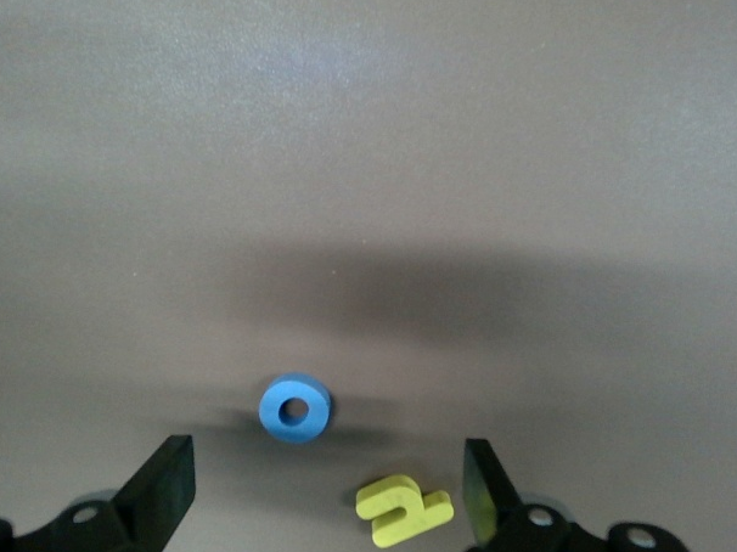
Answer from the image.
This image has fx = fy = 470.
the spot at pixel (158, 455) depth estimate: 133 millimetres
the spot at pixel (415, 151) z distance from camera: 159 millimetres
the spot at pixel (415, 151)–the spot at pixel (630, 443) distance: 139 millimetres
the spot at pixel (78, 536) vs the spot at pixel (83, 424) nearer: The spot at pixel (78, 536)
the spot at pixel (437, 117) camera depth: 157 millimetres
